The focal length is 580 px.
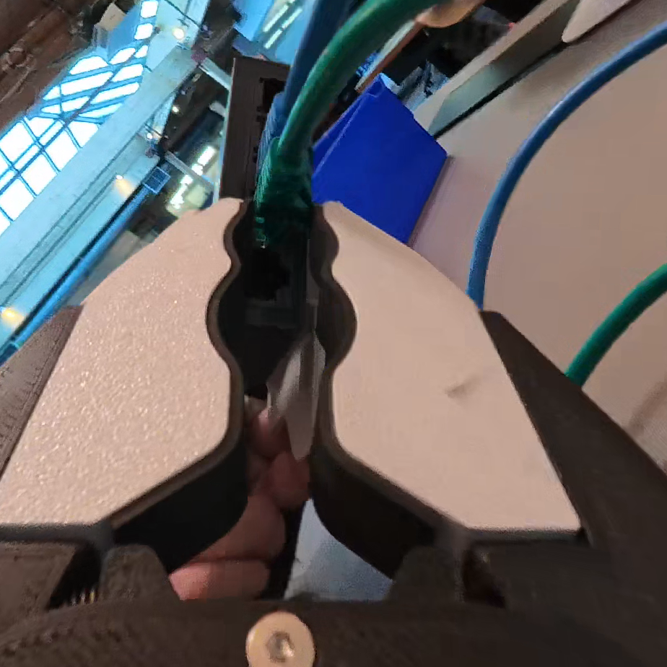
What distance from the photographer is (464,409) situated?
8.2 centimetres

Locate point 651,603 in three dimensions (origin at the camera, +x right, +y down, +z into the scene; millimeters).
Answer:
(30, 25, 65)

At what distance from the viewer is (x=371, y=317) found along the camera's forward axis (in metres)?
0.094

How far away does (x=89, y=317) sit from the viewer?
0.293 feet

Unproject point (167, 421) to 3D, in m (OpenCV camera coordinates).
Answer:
(-0.022, 0.010, 0.076)

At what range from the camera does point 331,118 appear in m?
2.938

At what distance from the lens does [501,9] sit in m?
1.930

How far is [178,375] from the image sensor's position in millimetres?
82

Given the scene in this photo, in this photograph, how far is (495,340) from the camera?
9.2 centimetres

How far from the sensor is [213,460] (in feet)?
0.238

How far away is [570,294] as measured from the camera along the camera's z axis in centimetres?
27.5
